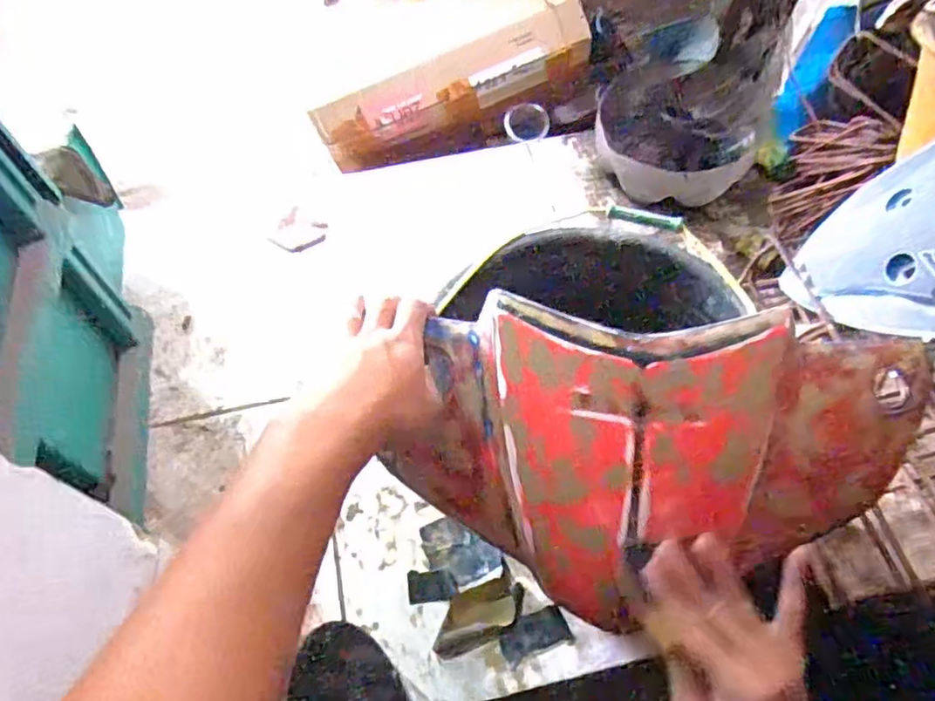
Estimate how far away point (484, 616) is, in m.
0.69
